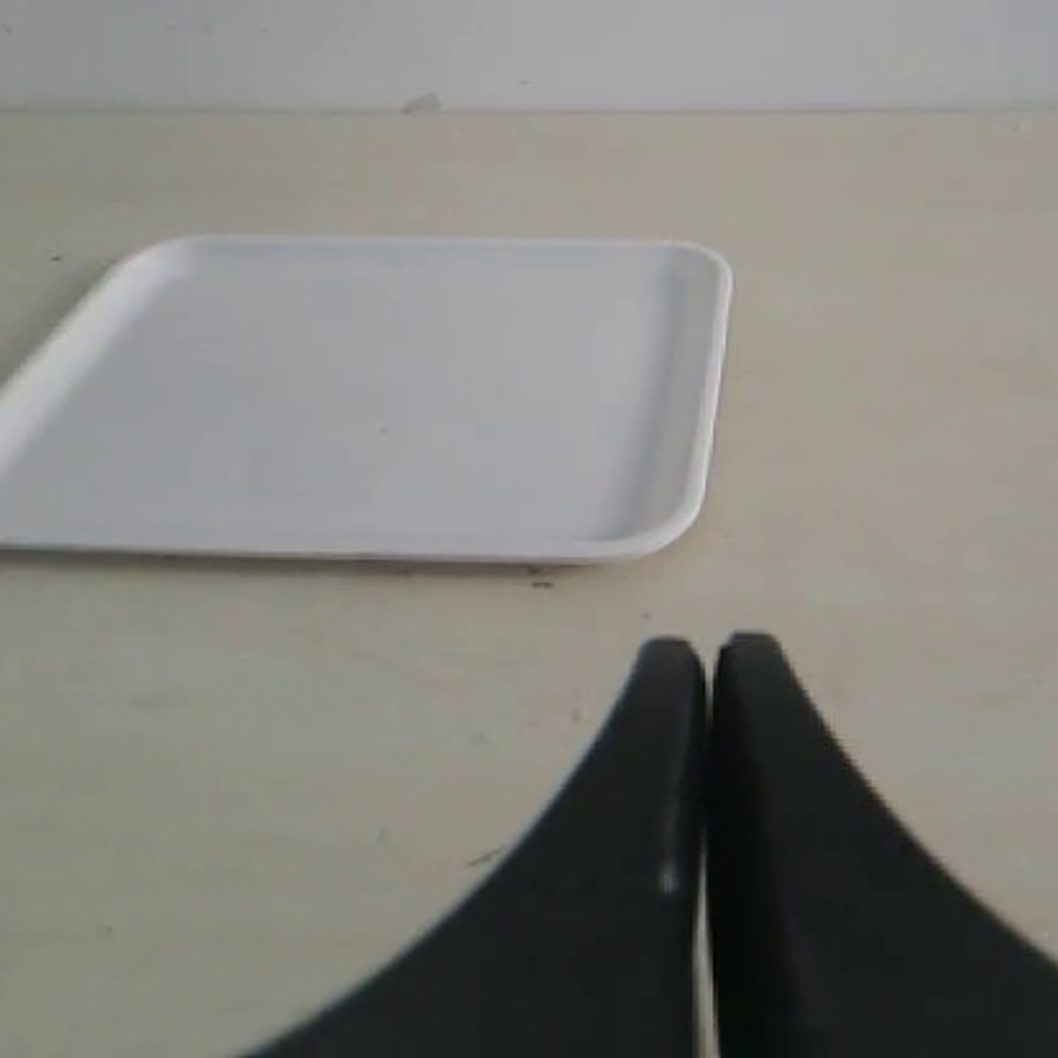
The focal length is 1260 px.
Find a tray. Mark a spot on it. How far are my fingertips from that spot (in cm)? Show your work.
Where the fingertips would meet: at (711, 727), depth ≈ 12.0 cm
Tray: at (251, 394), depth ≈ 47.2 cm
Forward = object depth - fingertip depth = 47.2 - 12.0 = 35.2 cm
Right of the fingertips ≈ -17.3 cm
Down from the fingertips ≈ -3.1 cm
Straight-line distance = √(forward² + right² + down²) = √(35.2² + (-17.3)² + (-3.1)²) = 39.3 cm
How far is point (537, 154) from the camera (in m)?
0.64
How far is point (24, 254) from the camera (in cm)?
57.2
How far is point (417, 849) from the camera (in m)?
0.32
